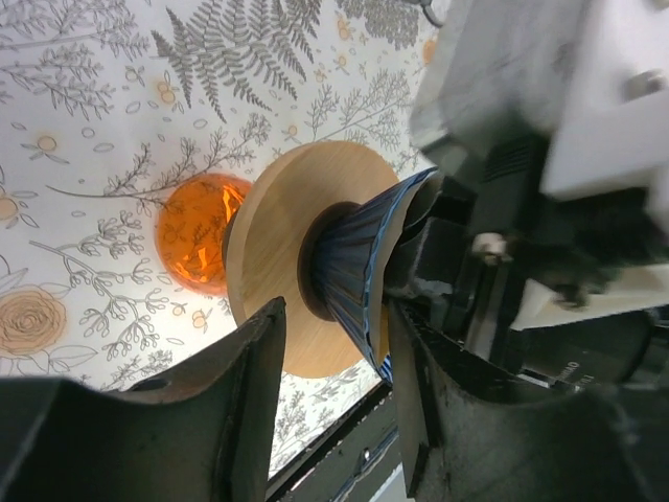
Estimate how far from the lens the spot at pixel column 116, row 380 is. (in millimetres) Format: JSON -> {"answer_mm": 273}
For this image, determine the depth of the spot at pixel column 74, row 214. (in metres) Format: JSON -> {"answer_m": 0.243}
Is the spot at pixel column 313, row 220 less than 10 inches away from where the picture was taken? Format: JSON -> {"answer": true}
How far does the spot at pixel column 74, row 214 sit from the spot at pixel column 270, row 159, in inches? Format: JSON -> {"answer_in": 5.8}
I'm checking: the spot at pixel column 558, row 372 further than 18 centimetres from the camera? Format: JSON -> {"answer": false}
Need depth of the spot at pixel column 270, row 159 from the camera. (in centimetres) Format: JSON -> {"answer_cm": 33.5}
